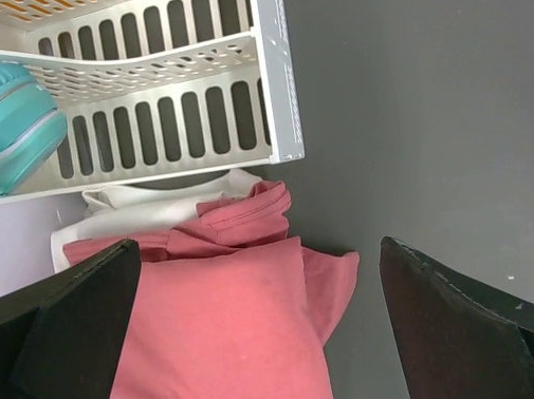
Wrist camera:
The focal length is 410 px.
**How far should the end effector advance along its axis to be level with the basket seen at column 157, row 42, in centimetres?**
25.7

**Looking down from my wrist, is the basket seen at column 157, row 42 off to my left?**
yes

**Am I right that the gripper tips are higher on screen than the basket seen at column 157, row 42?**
no

